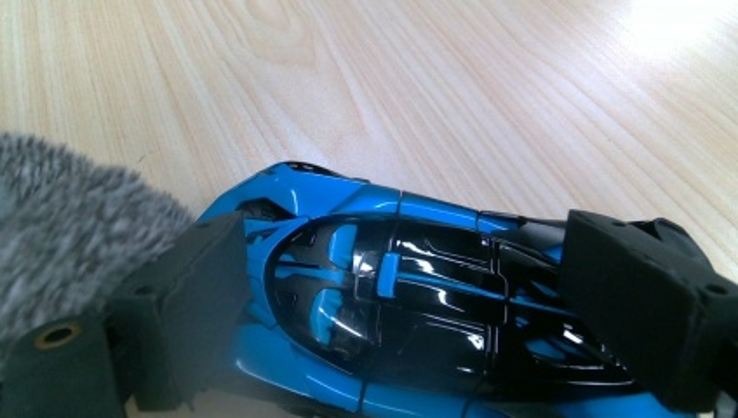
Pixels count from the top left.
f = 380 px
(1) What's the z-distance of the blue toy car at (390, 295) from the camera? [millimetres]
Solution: 95 millimetres
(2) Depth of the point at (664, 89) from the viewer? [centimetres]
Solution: 18.8 centimetres
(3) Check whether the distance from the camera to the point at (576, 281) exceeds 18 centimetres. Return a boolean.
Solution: False
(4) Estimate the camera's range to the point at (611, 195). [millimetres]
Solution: 153 millimetres
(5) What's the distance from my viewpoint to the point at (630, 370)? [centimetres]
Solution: 6.9 centimetres
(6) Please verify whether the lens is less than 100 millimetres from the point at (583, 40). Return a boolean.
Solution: False
